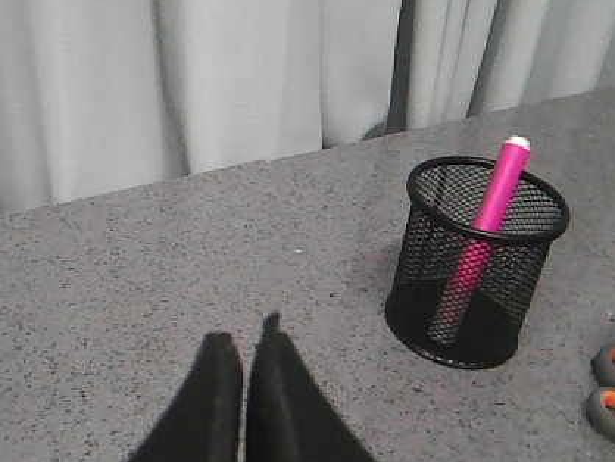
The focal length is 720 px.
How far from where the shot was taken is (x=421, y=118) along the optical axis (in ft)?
2.344

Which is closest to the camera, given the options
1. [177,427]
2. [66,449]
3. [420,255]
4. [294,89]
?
[177,427]

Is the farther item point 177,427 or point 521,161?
point 521,161

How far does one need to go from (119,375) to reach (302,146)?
0.981ft

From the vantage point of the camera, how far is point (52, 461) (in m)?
0.351

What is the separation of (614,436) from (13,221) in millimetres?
395

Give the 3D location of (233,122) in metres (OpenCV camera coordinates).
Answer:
(-0.060, -0.088, 0.581)

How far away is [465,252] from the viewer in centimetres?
39.5

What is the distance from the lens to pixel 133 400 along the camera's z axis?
1.272 ft

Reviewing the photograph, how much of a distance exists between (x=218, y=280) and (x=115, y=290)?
6.7 cm

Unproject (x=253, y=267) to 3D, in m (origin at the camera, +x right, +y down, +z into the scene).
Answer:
(-0.037, 0.024, 0.494)

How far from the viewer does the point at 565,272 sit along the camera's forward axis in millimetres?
529

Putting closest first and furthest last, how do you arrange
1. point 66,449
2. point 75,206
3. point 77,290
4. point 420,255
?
point 66,449 → point 420,255 → point 77,290 → point 75,206

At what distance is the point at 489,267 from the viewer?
0.397 metres

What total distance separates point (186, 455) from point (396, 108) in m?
0.669

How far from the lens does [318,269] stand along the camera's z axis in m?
0.500

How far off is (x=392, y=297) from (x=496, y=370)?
0.072 metres

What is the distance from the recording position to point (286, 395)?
0.303 ft

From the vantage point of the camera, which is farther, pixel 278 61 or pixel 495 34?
pixel 495 34

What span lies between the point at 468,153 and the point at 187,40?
0.279 metres

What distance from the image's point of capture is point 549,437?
1.323ft

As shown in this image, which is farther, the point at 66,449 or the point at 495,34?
the point at 495,34

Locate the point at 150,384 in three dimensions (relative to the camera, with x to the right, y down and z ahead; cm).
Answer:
(-8.6, 8.4, 39.9)
